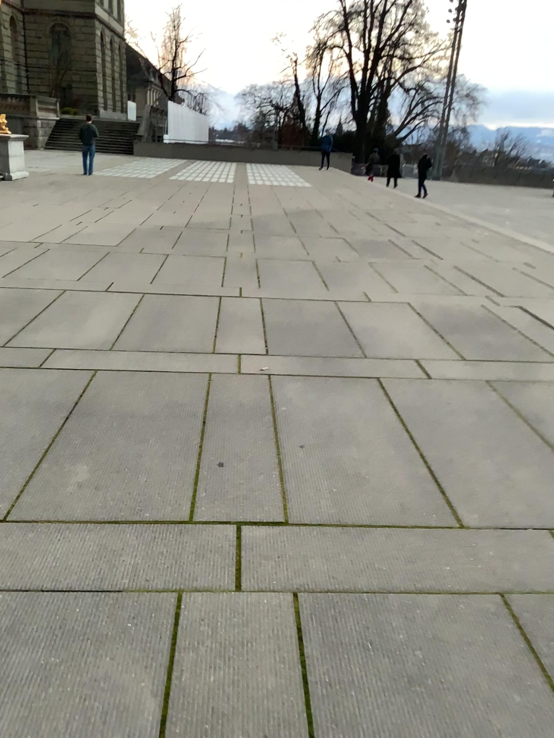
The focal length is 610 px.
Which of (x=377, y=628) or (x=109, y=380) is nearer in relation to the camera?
(x=377, y=628)

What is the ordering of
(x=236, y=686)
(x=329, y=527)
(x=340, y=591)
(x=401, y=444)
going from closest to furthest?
(x=236, y=686), (x=340, y=591), (x=329, y=527), (x=401, y=444)

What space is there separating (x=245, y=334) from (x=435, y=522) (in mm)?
2505

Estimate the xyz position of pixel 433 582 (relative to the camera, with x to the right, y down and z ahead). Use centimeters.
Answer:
(57, 80, 221)

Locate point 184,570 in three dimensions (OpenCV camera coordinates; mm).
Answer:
(-328, 756, 2201)

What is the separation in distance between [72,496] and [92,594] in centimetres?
63

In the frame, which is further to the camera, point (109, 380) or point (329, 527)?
point (109, 380)

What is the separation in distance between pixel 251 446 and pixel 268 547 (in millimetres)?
799

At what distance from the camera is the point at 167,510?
2547 mm

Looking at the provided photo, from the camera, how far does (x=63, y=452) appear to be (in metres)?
2.95

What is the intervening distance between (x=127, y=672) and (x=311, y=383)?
93.2 inches

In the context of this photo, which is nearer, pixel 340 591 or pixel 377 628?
pixel 377 628

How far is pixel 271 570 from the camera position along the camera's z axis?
7.31 feet

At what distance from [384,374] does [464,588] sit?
2069 millimetres

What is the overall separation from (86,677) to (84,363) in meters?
2.57

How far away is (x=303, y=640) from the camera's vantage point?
193 cm

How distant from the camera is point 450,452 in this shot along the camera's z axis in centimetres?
314

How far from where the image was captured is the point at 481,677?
71.6 inches

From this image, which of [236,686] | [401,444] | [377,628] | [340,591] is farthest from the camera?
[401,444]

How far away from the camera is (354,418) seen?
3467mm

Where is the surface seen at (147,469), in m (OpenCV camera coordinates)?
(-0.60, 0.51, 2.83)

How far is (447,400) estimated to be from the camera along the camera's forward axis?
3.77 metres

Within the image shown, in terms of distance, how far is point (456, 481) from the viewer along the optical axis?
2.88 metres
